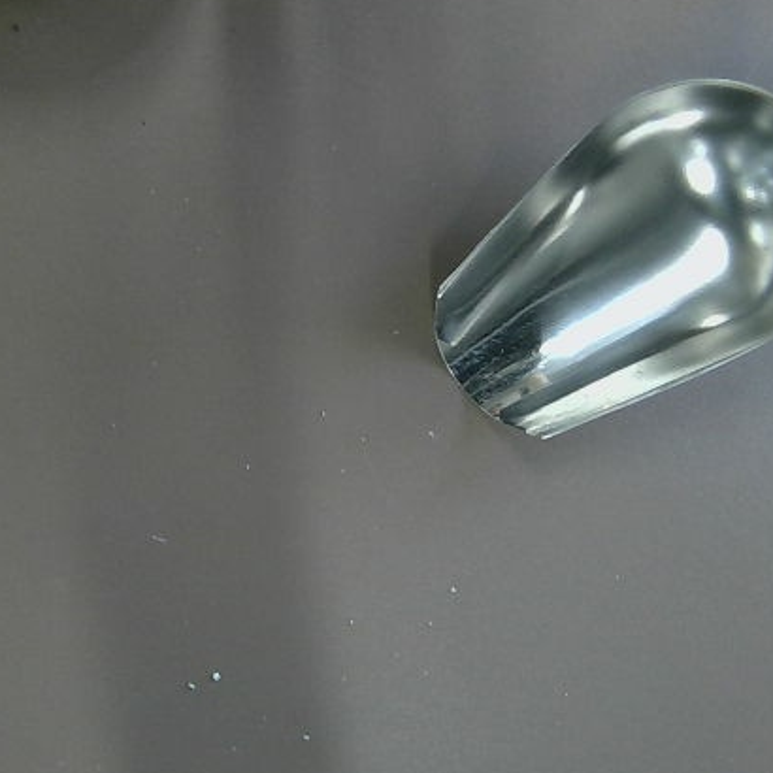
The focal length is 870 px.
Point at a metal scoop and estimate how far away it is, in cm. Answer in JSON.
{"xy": [645, 257], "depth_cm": 31.8}
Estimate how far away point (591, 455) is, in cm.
34.5
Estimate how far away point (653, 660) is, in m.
0.345
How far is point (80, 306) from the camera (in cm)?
35.3
